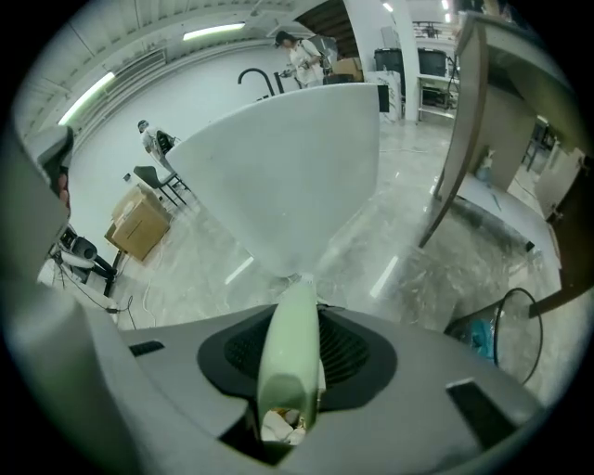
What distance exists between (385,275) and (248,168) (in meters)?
0.571

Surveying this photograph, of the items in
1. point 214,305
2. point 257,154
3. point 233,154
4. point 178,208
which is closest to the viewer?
point 233,154

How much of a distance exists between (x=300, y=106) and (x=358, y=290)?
1.945ft

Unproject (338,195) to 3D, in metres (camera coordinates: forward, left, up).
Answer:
(0.506, -0.152, 0.149)

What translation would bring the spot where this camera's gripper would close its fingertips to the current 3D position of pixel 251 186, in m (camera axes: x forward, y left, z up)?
(0.176, 0.092, 0.155)

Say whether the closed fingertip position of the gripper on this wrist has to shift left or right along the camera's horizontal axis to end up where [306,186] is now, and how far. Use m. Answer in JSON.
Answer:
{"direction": "right", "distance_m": 0.032}

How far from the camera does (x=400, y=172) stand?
0.822 m

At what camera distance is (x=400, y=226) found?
57.7 centimetres

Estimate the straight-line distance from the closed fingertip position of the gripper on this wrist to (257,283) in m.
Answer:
0.567

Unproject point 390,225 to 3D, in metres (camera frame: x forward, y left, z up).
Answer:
(0.599, -0.443, 0.041)

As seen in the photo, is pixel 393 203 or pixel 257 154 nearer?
pixel 257 154

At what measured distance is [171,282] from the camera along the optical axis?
780 mm

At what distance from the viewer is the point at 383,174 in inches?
33.38

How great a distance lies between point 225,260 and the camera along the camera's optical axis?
760 mm

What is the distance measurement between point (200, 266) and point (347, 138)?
102.7 cm

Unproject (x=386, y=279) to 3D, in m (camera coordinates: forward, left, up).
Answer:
(0.467, -0.337, -0.173)

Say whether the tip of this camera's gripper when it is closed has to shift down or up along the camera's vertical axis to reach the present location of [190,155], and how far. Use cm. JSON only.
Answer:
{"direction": "up", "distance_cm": 18.8}

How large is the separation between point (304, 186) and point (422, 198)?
2.437 ft

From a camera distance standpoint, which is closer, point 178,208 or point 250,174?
point 250,174

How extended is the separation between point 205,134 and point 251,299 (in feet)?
1.981

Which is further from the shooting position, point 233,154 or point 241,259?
point 241,259

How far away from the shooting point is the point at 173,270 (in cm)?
85.3

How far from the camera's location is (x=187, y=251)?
3.065 feet

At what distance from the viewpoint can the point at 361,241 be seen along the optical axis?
0.597 m

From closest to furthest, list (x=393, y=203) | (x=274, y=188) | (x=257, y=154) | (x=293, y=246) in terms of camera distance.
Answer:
(x=257, y=154), (x=274, y=188), (x=293, y=246), (x=393, y=203)

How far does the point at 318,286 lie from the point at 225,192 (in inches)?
18.22

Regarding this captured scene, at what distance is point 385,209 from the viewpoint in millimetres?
665
